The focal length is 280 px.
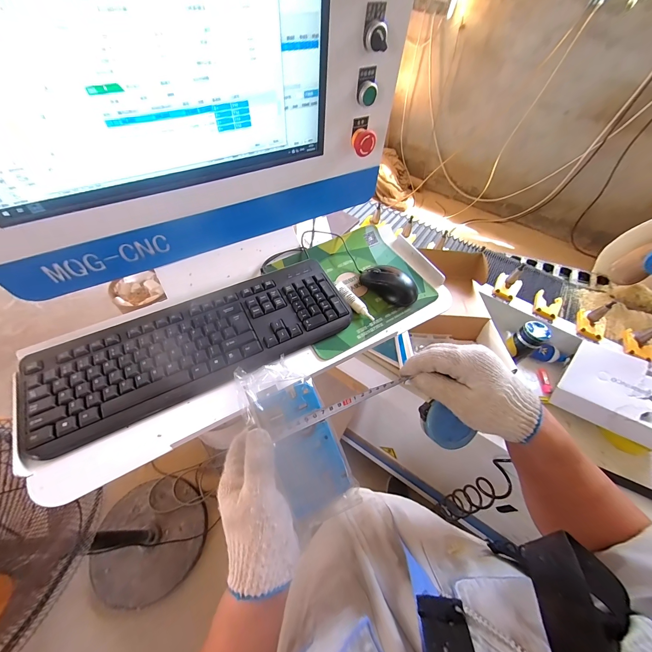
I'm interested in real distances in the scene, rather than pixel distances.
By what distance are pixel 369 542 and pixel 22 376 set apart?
0.482m

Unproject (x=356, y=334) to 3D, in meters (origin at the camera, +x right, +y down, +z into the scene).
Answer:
(0.049, 0.013, 0.460)

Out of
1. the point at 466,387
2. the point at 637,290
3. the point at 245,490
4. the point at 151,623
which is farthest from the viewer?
the point at 637,290

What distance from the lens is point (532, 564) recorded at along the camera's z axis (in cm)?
20.7

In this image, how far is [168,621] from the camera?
1117 millimetres

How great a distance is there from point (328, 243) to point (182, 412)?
0.389m

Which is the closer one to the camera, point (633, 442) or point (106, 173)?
point (106, 173)

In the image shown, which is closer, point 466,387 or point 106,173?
point 466,387

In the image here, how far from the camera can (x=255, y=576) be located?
248 millimetres

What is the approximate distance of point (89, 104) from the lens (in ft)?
0.966

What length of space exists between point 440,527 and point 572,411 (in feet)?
2.277

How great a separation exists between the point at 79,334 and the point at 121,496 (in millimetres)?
1308

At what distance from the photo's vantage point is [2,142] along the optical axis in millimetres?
284

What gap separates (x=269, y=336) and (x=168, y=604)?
142.9cm

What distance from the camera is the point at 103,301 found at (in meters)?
2.032

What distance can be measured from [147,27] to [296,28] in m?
0.164

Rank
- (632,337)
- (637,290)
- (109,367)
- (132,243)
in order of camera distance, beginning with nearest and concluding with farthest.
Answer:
(109,367) < (132,243) < (632,337) < (637,290)

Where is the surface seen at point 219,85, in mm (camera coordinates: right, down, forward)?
(-127, -287, 337)

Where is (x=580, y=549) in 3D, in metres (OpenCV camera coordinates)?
(0.207, 0.181, 0.229)

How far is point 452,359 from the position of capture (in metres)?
0.307

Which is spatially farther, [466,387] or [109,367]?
[109,367]

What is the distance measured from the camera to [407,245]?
22.76 inches

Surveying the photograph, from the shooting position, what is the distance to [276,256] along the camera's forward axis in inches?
20.46
